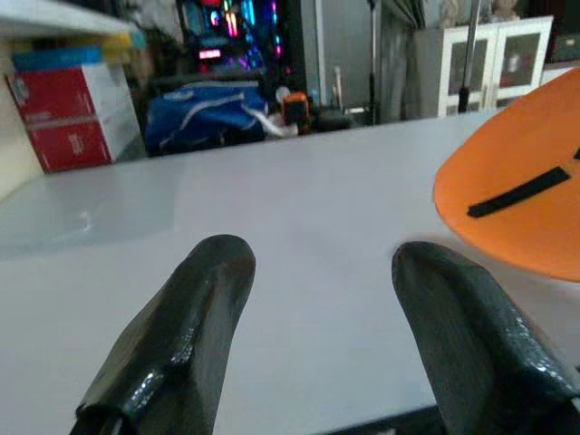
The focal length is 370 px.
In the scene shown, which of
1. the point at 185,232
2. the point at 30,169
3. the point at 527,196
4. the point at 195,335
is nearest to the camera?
the point at 195,335

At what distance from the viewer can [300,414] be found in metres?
0.21

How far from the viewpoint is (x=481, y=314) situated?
6.4 cm

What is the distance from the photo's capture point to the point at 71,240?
457 millimetres

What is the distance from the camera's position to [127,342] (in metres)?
0.06

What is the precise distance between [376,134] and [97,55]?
24.98 inches

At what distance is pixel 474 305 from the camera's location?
6.6 centimetres

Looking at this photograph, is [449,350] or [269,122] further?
[269,122]

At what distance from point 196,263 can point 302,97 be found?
0.88m

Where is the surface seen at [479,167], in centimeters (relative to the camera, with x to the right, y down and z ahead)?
(17.6, -4.8, 34.5)

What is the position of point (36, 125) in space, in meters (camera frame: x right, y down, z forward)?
(-0.521, -0.188, 0.746)

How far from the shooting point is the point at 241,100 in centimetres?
87.0

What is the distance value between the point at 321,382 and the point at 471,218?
0.616ft

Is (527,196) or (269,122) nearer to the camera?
(527,196)

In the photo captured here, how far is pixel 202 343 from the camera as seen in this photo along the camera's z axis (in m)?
0.06

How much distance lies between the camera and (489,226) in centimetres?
30.0

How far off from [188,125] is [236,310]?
2.722 ft

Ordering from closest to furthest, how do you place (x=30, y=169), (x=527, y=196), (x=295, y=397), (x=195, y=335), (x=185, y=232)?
(x=195, y=335)
(x=295, y=397)
(x=527, y=196)
(x=185, y=232)
(x=30, y=169)

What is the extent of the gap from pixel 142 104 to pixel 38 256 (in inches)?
26.92

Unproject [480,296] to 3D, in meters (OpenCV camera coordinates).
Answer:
(0.034, 0.014, 0.067)

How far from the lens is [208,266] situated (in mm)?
79

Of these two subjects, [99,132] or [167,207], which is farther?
[99,132]
